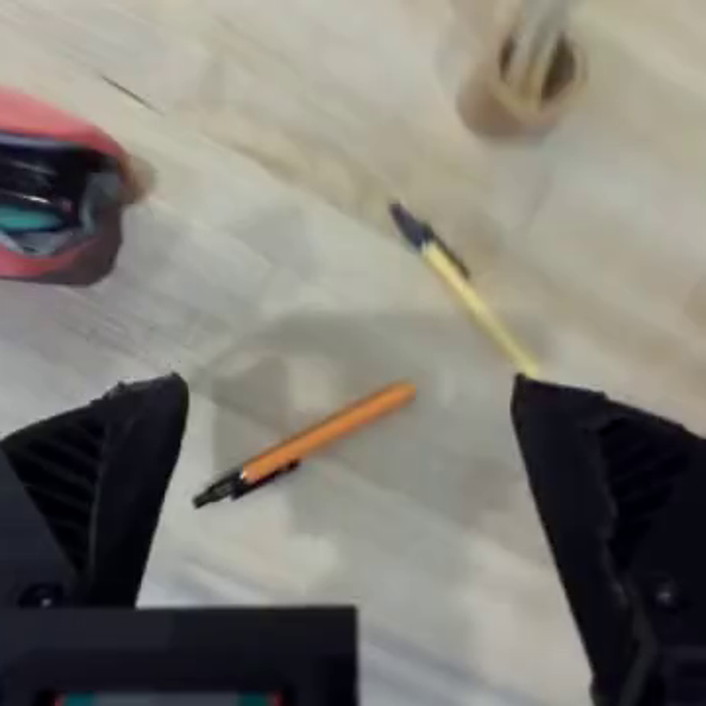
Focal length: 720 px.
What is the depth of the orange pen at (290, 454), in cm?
42.0
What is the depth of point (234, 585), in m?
0.424
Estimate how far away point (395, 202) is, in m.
0.432
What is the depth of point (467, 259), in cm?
43.9
